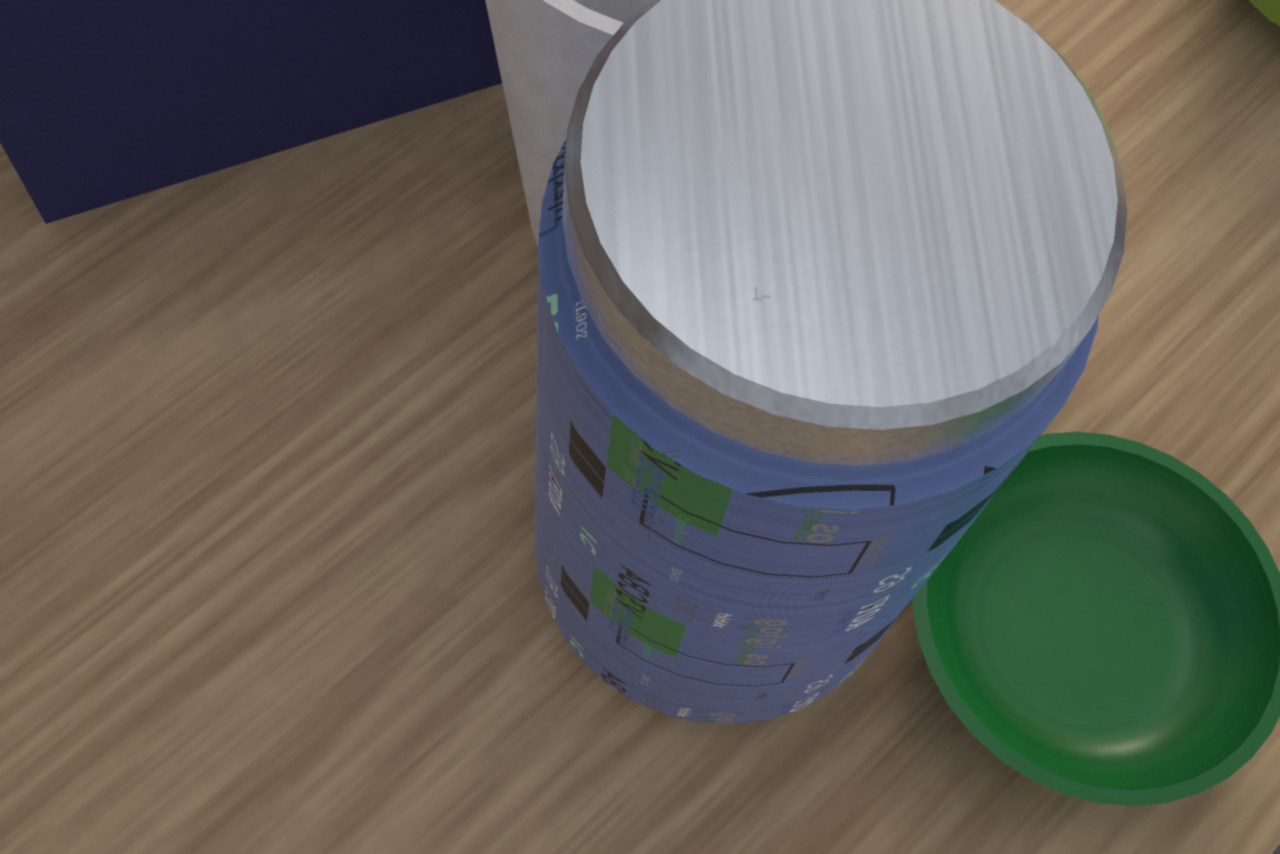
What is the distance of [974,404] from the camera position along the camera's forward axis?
0.175 metres

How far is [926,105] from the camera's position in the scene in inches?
7.50

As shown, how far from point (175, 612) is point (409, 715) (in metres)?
0.054

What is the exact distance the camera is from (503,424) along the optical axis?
1.081 ft

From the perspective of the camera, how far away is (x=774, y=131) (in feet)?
0.614

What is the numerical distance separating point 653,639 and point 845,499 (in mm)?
79

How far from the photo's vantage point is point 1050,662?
1.021 feet

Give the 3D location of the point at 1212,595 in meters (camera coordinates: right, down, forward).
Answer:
(0.122, 0.036, 0.316)

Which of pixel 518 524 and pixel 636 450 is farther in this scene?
pixel 518 524

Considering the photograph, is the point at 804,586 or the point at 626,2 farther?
the point at 626,2

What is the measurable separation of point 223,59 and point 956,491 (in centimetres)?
20.2

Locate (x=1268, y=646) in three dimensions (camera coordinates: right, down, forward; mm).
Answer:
(129, 45, 304)

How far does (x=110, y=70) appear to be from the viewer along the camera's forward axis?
0.307m

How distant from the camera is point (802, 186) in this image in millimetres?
184

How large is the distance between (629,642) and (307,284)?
0.415ft

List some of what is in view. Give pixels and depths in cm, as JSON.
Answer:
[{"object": "jar", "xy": [800, 327], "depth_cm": 17.6}]

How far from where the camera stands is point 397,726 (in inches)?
11.83

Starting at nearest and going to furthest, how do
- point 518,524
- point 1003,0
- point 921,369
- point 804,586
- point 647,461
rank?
1. point 921,369
2. point 647,461
3. point 804,586
4. point 518,524
5. point 1003,0
